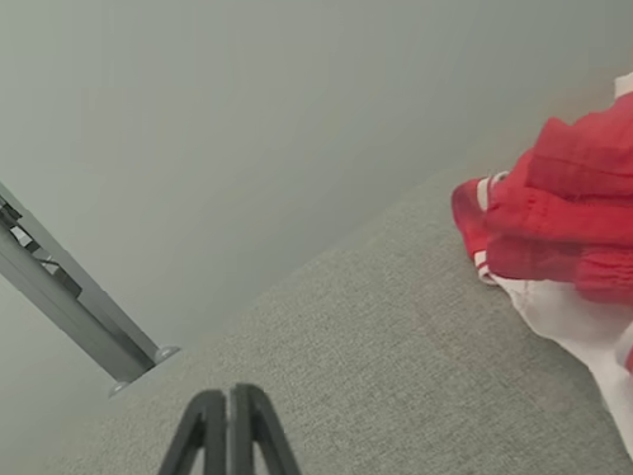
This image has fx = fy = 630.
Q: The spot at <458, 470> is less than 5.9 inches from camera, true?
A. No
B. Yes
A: A.
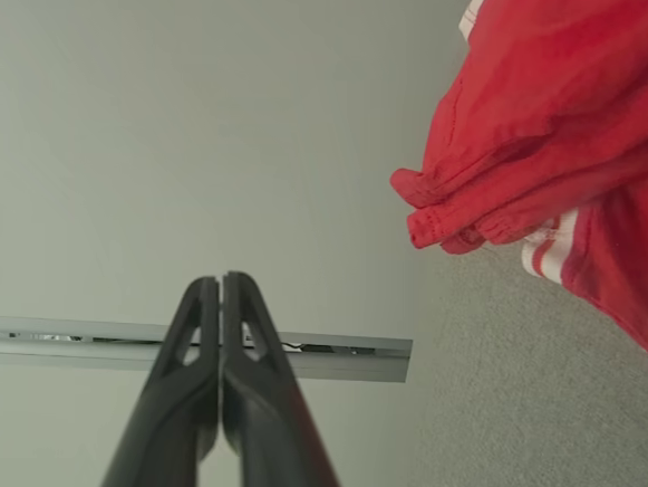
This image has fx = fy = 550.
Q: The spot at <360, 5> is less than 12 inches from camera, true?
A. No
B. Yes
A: A.
